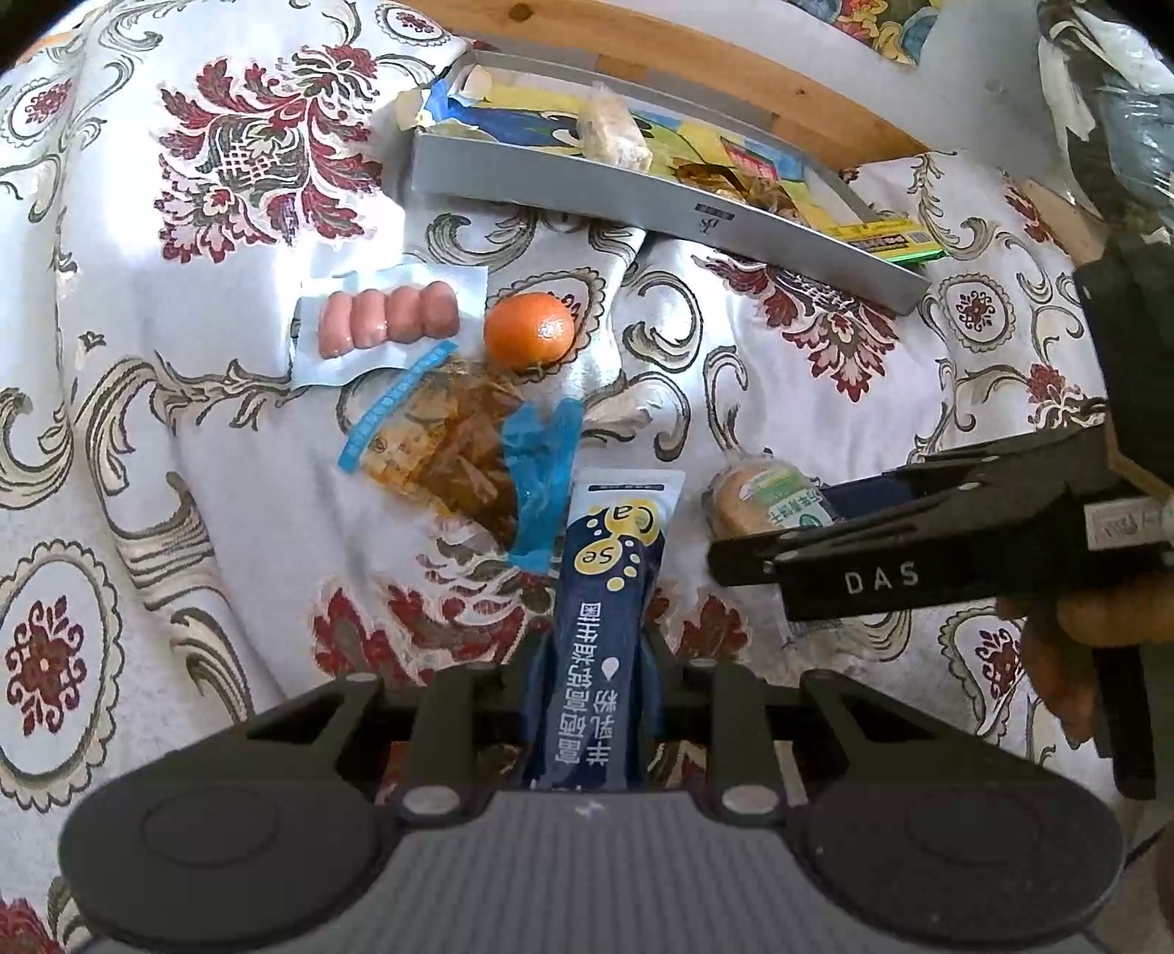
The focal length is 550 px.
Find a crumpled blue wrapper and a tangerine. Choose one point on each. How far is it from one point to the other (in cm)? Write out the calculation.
Crumpled blue wrapper: pixel (539, 470), depth ≈ 20.3 cm
Tangerine: pixel (529, 330), depth ≈ 20.8 cm
Difference across the image ≈ 5.7 cm
Depth difference = 20.8 − 20.3 = 0.5 cm
Distance = √(difference across the image² + depth difference²) = √(5.7² + 0.5²) = 5.7 cm
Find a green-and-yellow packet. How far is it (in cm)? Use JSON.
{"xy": [891, 239], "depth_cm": 32.6}
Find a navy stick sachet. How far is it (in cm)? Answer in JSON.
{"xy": [604, 624], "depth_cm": 14.6}
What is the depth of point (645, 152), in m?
0.27
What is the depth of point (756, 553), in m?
0.18
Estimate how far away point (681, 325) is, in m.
0.25
